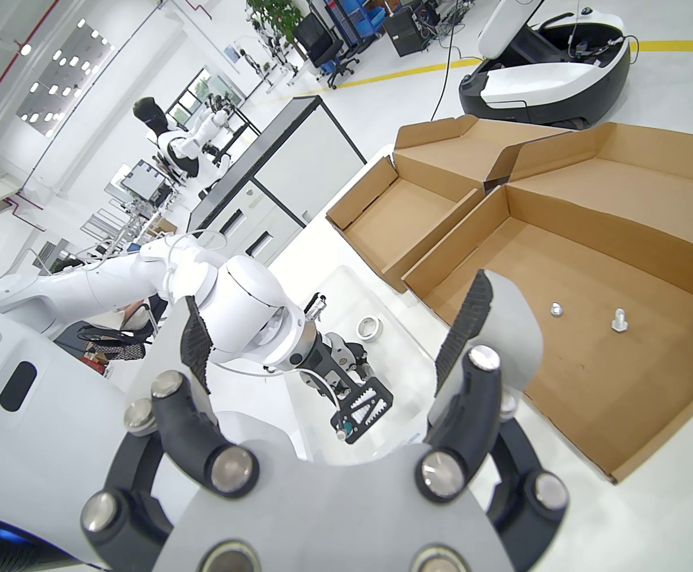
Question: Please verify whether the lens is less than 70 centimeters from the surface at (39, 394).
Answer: Yep

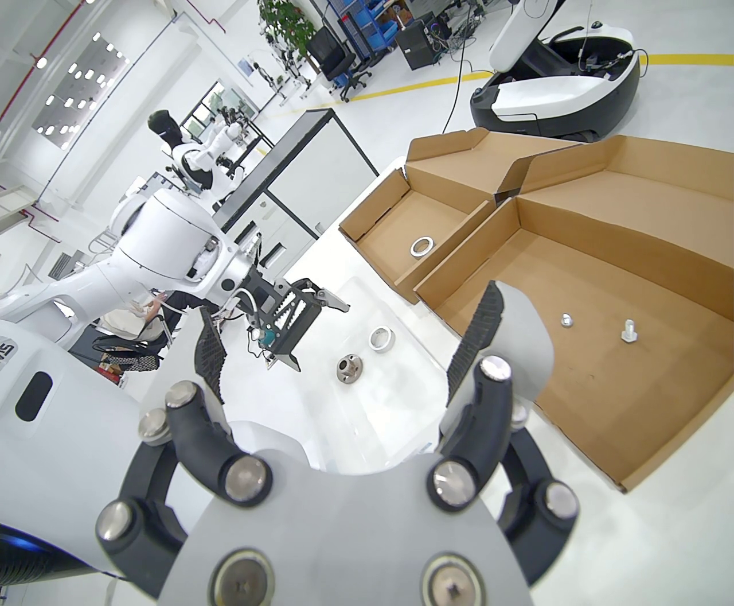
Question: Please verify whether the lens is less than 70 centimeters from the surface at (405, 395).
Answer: Yep

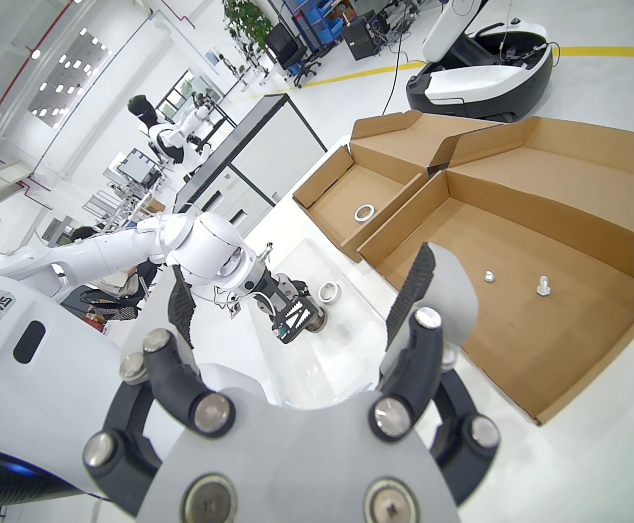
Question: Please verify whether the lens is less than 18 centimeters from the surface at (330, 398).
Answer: Nope

